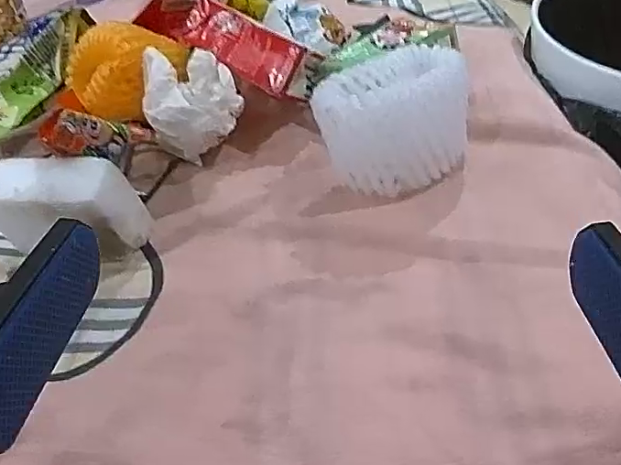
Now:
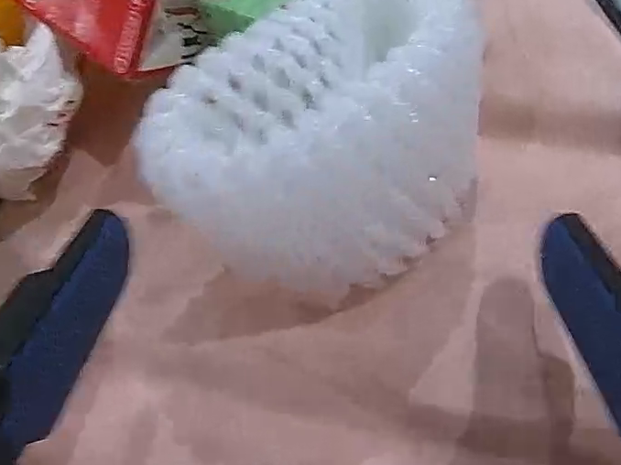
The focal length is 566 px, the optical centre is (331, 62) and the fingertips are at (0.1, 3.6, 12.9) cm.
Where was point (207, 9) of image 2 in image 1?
[323, 68]
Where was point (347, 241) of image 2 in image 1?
[407, 153]
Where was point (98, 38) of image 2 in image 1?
[262, 73]
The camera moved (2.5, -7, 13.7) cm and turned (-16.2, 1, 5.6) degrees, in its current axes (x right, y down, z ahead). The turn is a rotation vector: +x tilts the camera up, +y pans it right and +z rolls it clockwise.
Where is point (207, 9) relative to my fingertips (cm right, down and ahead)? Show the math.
In image 1: (323, 68)
Lens distortion: small
Without the rotation = (323, 68) rotated by (16.2, -1, -5.6) degrees = (305, -94)
Parallax in y = -94 - 9 = -103 px
Pixels from centre = -94 - 62 = -156 px
Depth = (focal length * move down - pixels from centre * move ahead) / parallax = (566 * (-7) - (-156) * 13.7) / (-103) = (-3962 - (-2137.2)) / (-103) = -1824.8 / (-103) = 17.7 cm
Right of the camera = (x - centre x) * depth / focal length = (207 - 331) * 17.7 / 566 = -3.9 cm
Down from the camera = (y - centre y) * depth / focal length = (9 - 62) * 17.7 / 566 = -1.7 cm
From the fingertips = (right, down, depth) - fingertips = (-3.9, -1.7, 17.7) - (0.1, 3.6, 12.9) = (-4.0, -5.3, 4.8) cm
Between the fingers? no
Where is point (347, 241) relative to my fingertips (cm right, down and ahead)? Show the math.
In image 1: (407, 153)
Lens distortion: small
Without the rotation = (407, 153) rotated by (16.2, -1, -5.6) degrees = (397, -15)
Parallax in y = -15 - 241 = -256 px
Pixels from centre = -15 - 62 = -77 px
Depth = (focal length * move down - pixels from centre * move ahead) / parallax = (566 * (-7) - (-77) * 13.7) / (-256) = (-3962 - (-1054.9)) / (-256) = -2907.1 / (-256) = 11.4 cm
Right of the camera ~ 0.3 cm
Down from the camera ~ 3.8 cm
From the fingertips = (right, down, depth) - fingertips = (0.3, 3.8, 11.4) - (0.1, 3.6, 12.9) = (0.2, 0.2, -1.5) cm
Between the fingers? yes
